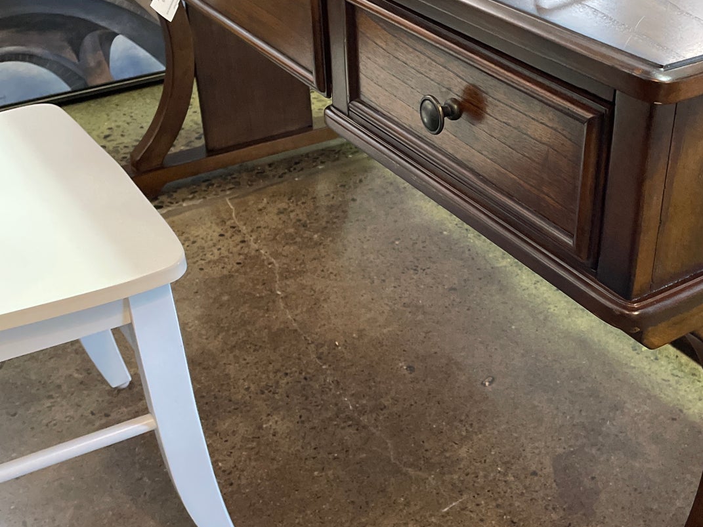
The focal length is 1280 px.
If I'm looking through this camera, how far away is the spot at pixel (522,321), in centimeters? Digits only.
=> 201.8
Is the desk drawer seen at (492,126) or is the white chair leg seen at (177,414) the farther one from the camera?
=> white chair leg
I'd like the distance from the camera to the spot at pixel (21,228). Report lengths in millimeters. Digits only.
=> 1423
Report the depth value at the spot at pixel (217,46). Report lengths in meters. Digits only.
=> 2.268
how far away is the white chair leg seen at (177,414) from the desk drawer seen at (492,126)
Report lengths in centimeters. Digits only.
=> 58.6
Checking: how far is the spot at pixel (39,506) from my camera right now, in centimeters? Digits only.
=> 167.2
